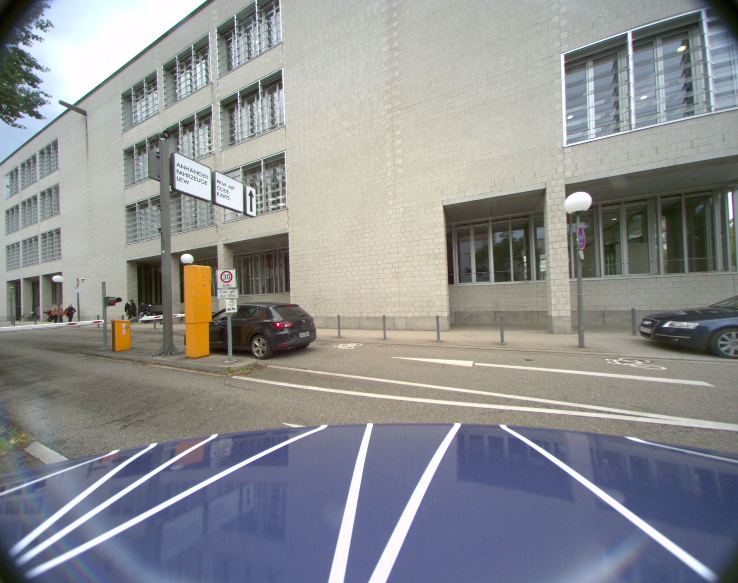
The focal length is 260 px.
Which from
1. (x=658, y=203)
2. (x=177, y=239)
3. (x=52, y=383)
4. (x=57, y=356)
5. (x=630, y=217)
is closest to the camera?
(x=52, y=383)

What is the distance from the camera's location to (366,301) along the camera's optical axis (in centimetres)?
1109

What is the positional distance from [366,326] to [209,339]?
19.8 ft

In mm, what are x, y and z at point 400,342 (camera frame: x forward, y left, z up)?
(9387, -1097, -1751)

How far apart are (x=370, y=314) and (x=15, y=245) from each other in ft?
149

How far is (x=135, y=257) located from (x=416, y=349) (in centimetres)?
2185

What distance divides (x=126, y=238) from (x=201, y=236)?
29.5 feet

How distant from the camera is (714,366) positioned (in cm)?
555

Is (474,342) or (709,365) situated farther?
(474,342)

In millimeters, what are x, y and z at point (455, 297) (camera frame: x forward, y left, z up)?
(12064, -3952, -155)

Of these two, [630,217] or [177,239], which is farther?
[177,239]

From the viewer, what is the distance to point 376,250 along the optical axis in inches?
429

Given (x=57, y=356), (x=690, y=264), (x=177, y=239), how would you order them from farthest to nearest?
(x=177, y=239) > (x=690, y=264) > (x=57, y=356)

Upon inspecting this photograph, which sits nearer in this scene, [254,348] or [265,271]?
[254,348]

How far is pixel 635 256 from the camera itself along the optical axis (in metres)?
10.5

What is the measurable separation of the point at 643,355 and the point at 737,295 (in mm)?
5454

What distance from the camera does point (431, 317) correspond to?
994cm

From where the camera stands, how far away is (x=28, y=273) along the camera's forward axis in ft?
91.9

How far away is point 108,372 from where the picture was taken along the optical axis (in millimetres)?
6181

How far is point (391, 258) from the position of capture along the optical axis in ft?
34.7

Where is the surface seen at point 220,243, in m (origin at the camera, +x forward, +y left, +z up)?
(14.95, 8.63, 2.91)

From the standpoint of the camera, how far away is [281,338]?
6387 millimetres

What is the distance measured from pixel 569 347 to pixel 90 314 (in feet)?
108
